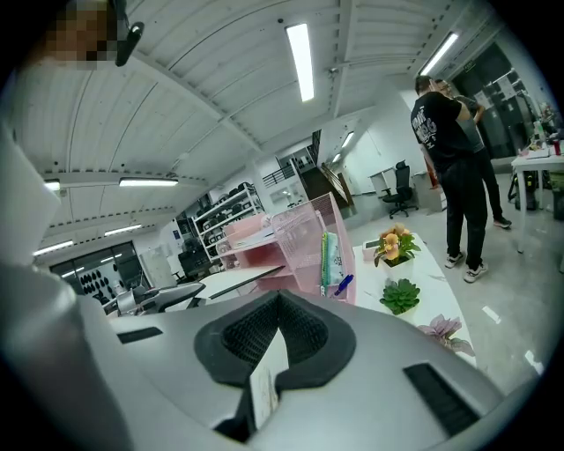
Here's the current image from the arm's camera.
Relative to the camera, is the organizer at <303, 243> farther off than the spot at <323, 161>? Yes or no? No.
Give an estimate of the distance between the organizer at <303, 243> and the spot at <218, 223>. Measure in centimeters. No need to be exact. Estimated: 362 centimeters.
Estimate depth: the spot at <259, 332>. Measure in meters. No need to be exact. Roughly 0.08 meters.
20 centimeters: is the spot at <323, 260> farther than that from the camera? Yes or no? Yes.
